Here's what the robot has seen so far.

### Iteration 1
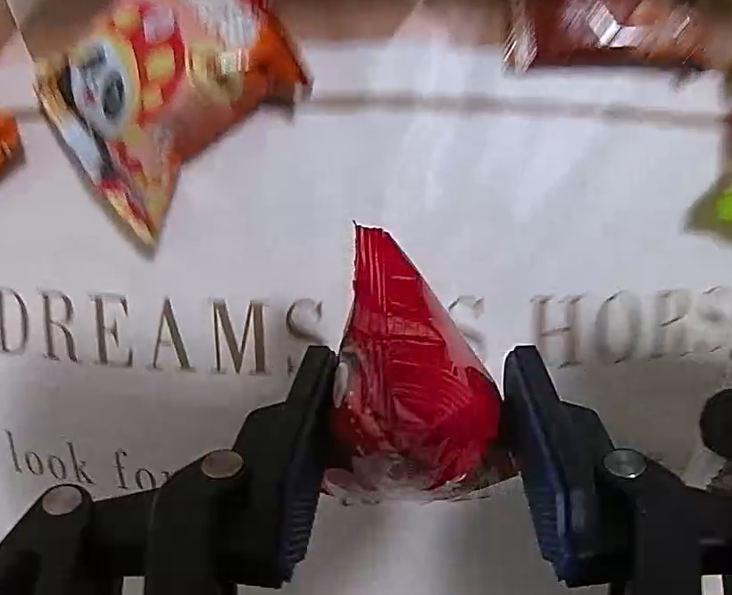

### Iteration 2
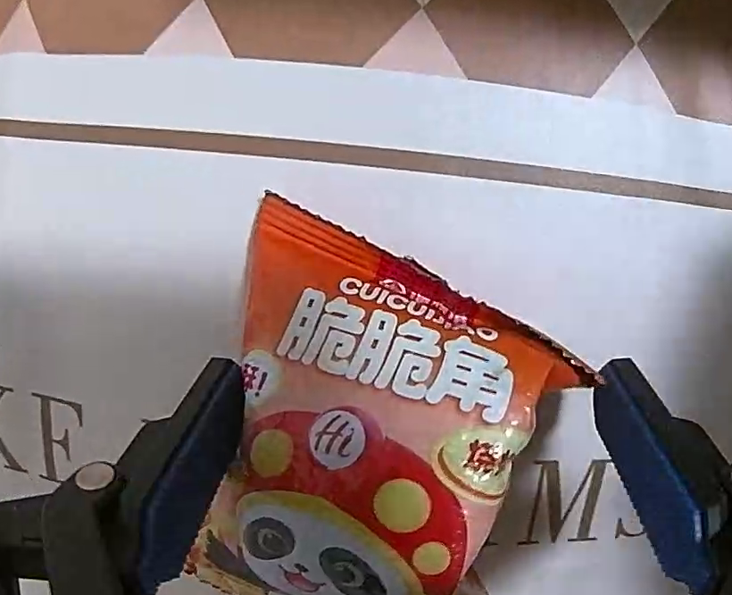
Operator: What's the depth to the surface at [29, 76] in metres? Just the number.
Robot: 0.11
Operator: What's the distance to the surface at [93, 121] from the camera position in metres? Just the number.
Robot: 0.12
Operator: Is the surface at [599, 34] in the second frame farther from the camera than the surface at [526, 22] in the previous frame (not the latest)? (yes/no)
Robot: no
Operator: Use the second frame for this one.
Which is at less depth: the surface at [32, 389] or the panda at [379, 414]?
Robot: panda at [379, 414]
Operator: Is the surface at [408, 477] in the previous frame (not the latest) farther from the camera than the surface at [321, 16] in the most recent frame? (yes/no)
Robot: no
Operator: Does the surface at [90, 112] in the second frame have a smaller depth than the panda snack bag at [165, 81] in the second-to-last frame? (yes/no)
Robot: yes
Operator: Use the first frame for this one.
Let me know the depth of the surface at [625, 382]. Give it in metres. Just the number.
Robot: 0.20
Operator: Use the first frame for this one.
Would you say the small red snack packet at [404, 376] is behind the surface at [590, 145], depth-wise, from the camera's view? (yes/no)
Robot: no
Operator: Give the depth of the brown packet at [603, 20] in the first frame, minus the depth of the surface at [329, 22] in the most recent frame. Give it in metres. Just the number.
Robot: 0.07
